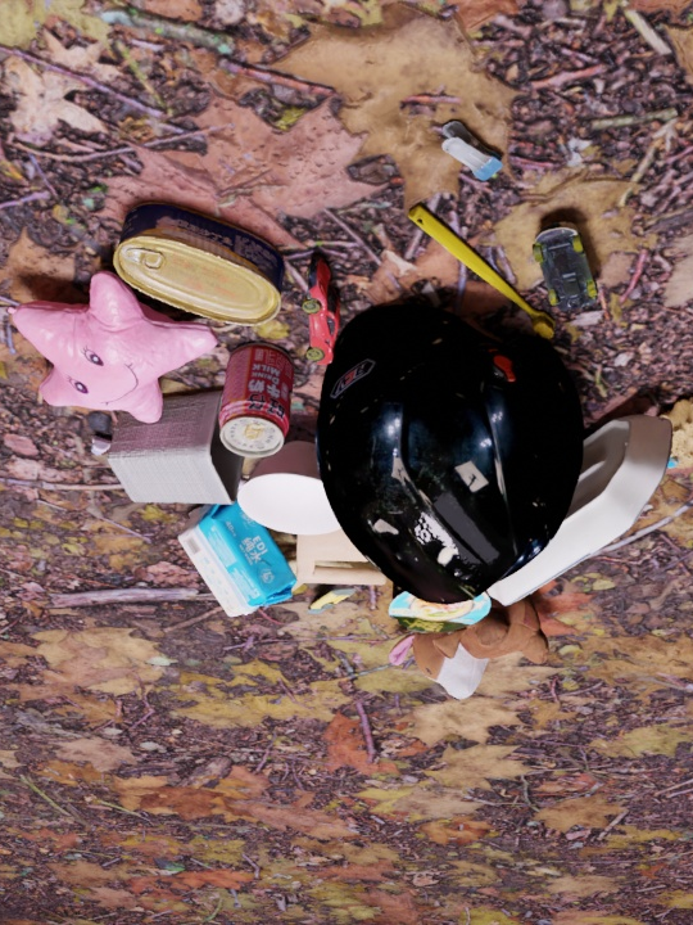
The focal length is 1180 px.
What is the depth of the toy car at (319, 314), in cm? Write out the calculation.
Edges: (320, 251), (320, 364)
Actual size ≈ 10.1 cm
Size in the image = 364 - 251 = 113 px
Distance = focal length · actual size / size in the image = 1180 · 10.1 / 113 = 105.5 cm
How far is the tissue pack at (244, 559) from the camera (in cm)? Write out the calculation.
Edges: (206, 506), (270, 605)
Actual size ≈ 13.1 cm
Size in the image = √((270 - 206)² + (605 - 506)²) = 118 px
Distance = focal length · actual size / size in the image = 1180 · 13.1 / 118 = 131.0 cm
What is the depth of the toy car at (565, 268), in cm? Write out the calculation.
Edges: (551, 227), (579, 312)
Actual size ≈ 7.7 cm
Size in the image = √((579 - 551)² + (312 - 227)²) = 89 px
Distance = focal length · actual size / size in the image = 1180 · 7.7 / 89 = 102.1 cm
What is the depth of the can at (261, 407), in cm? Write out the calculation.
Edges: (261, 343), (249, 458)
Actual size ≈ 11.1 cm
Size in the image = √((261 - 249)² + (458 - 343)²) = 116 px
Distance = focal length · actual size / size in the image = 1180 · 11.1 / 116 = 112.9 cm
